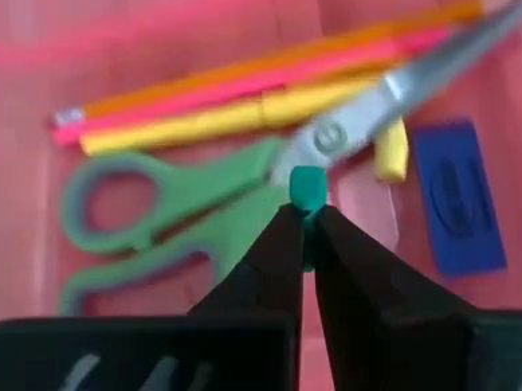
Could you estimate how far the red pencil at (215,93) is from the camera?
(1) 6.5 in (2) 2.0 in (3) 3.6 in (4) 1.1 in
1
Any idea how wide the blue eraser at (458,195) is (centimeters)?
1.9 cm
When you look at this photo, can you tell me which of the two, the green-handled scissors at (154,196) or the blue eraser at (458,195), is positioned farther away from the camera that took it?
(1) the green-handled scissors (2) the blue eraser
1
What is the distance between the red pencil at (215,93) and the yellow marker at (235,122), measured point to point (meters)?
0.015 m
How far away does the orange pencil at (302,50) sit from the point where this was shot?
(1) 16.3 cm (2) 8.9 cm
1
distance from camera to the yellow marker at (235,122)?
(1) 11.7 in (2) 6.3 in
2
